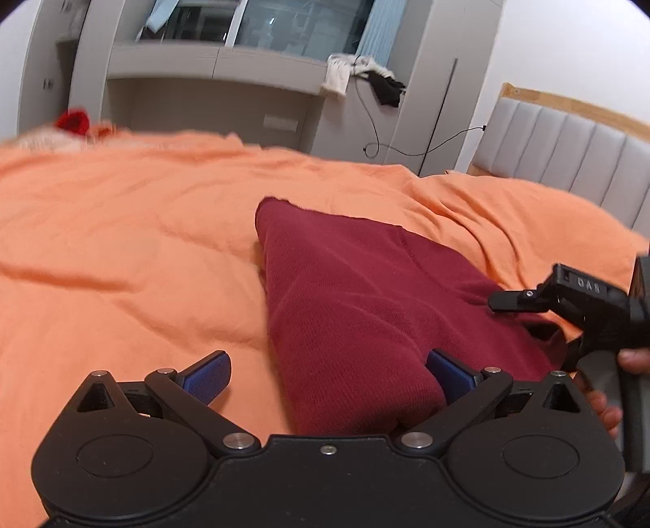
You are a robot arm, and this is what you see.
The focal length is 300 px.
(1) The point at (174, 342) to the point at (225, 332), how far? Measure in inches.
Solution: Roughly 1.3 inches in a straight line.
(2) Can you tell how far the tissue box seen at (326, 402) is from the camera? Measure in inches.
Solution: I can't tell, because I don't see any tissue box.
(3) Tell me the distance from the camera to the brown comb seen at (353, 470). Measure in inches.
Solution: I can't spot any brown comb.
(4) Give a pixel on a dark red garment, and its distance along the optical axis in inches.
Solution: (366, 309), 5.7 inches
